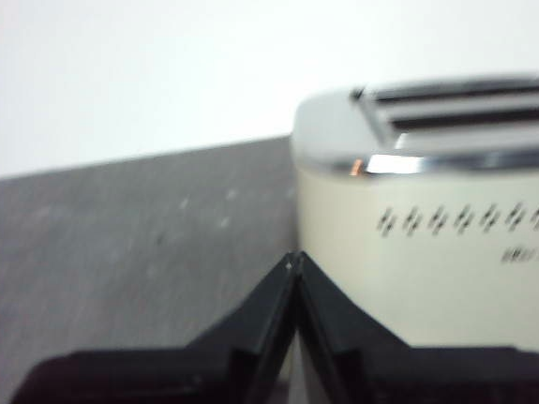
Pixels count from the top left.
the toaster near (448,246) left or right of hand: Right.
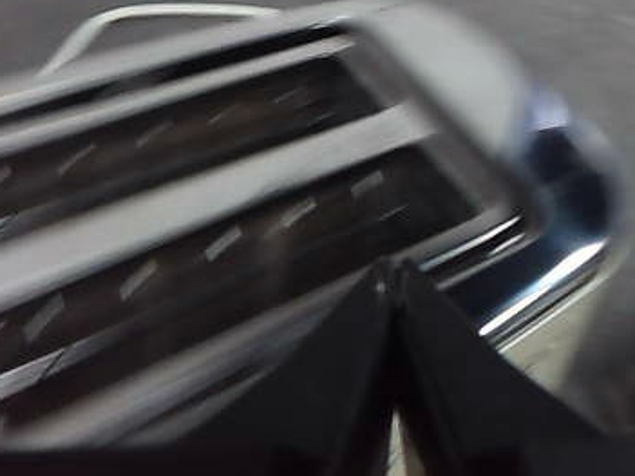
the toaster near (216,176) left or right of hand: Left.
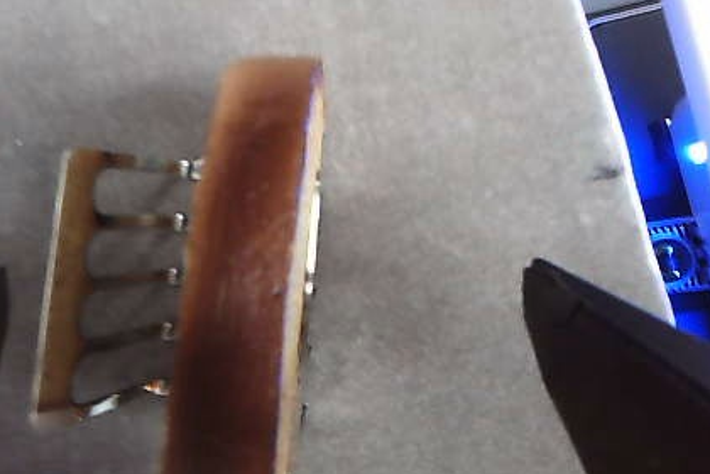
the rack near (78,285) left or right of hand: Left.
